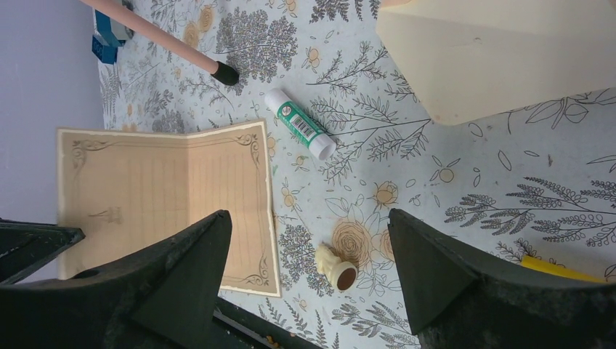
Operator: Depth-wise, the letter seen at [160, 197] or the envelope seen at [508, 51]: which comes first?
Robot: The envelope is closer to the camera.
